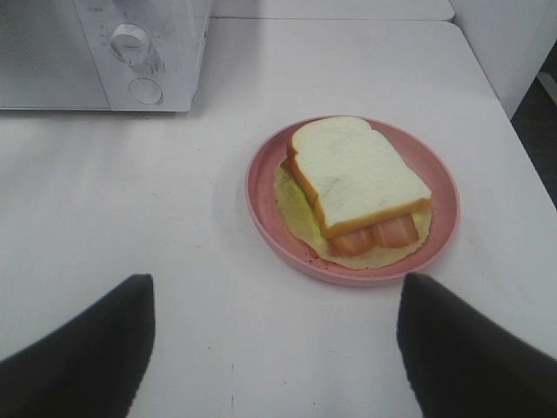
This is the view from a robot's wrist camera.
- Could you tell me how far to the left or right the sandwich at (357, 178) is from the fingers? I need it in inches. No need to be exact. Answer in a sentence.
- Seen from the wrist camera, the sandwich at (357, 178) is offset from the fingertips by 3 inches to the right.
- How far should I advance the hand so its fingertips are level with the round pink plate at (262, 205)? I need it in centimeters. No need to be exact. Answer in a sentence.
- The round pink plate at (262, 205) lies ahead of the gripper tips, along the gripper axis, by 31 centimeters.
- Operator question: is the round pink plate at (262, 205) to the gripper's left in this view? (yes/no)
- Yes.
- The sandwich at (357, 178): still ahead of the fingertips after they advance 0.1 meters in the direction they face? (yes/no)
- Yes.
